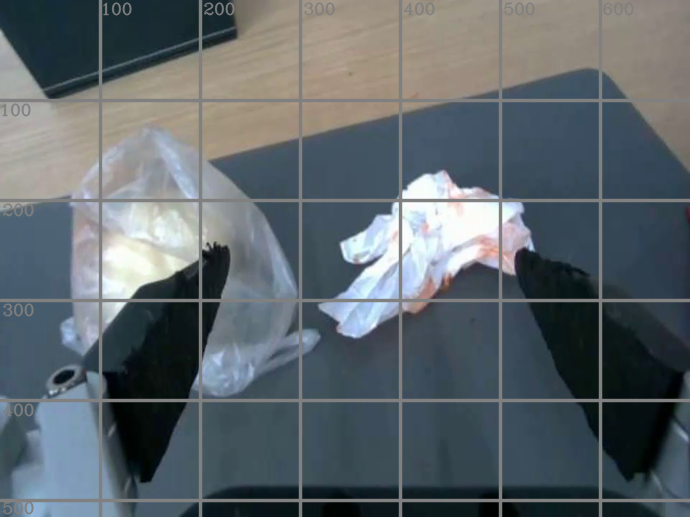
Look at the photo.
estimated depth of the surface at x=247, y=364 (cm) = 16.8
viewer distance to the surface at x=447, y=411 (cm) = 17.1
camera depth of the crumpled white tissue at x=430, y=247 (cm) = 19.2
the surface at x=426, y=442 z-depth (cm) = 16.6
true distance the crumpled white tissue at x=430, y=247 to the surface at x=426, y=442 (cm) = 7.5
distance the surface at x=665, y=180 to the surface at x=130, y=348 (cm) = 29.9
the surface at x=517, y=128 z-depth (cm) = 25.9
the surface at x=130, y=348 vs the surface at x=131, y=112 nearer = surface at x=130, y=348
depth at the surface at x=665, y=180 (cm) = 22.6
